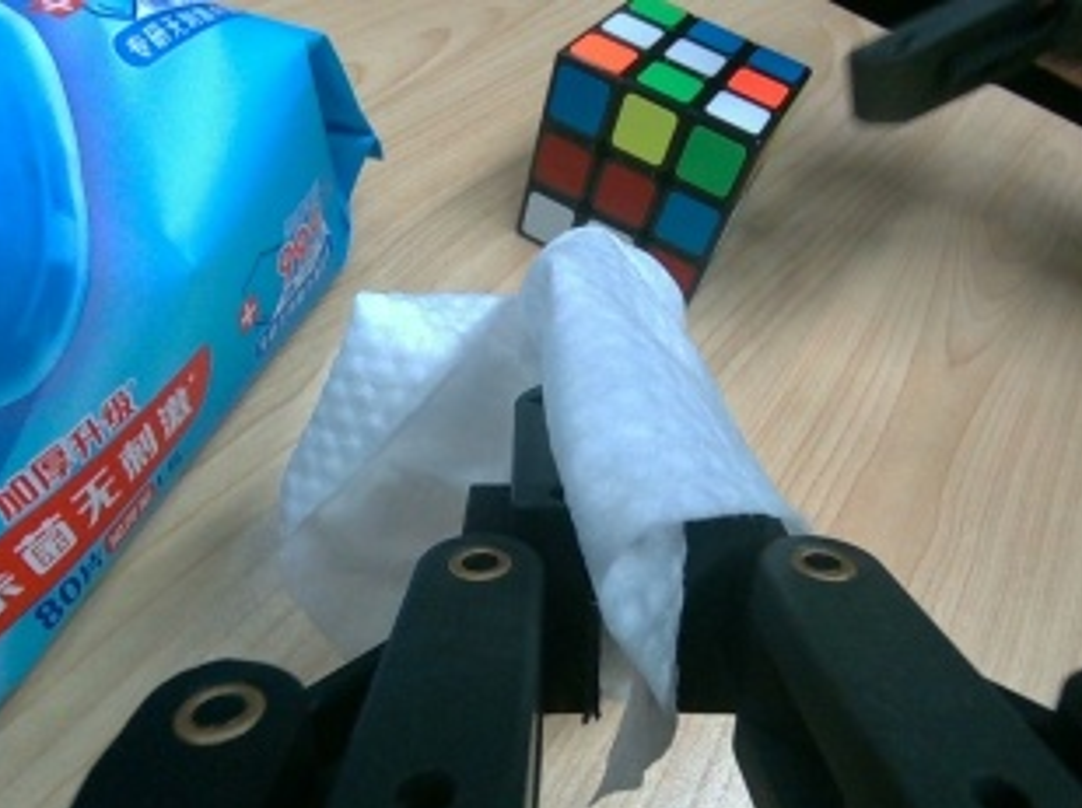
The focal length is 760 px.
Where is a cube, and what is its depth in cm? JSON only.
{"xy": [674, 96], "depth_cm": 18.4}
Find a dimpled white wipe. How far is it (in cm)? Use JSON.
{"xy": [446, 355], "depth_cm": 12.0}
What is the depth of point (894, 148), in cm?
31.7
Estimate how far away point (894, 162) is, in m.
0.310
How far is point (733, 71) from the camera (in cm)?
19.9
